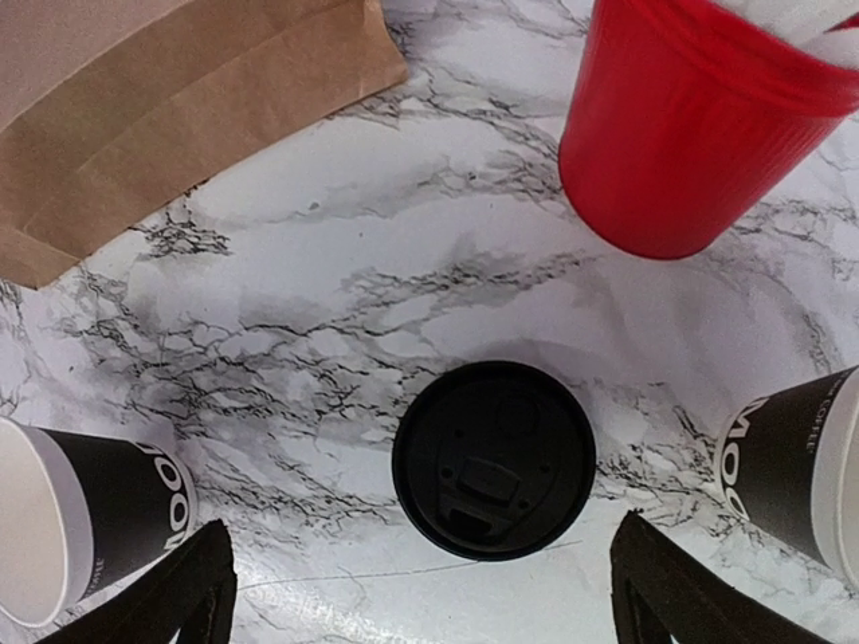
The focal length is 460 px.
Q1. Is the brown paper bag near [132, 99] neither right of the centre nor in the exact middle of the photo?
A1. Yes.

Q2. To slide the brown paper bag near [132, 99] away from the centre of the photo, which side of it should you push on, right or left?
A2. Right.

